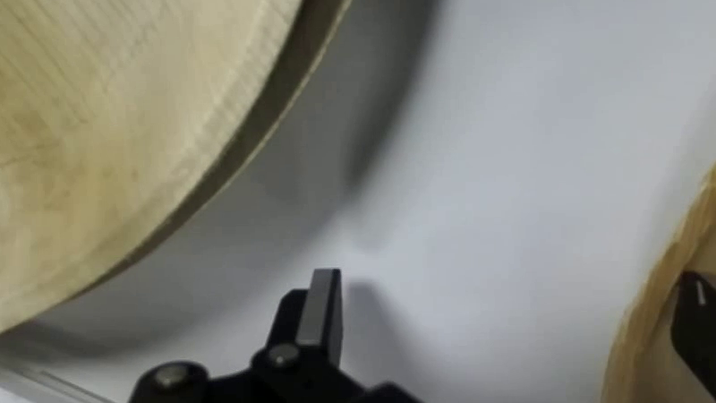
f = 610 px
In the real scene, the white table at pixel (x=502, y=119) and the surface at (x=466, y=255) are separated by four centimetres, point to point.
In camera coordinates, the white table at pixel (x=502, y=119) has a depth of fifteen centimetres.
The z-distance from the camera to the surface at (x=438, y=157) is sixteen centimetres.
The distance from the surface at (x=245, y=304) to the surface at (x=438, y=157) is seven centimetres.
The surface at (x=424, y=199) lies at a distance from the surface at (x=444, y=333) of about four centimetres.
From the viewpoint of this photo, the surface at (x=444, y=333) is seventeen centimetres away.
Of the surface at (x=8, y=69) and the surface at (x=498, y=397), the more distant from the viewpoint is the surface at (x=498, y=397).
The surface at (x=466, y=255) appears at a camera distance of sixteen centimetres.
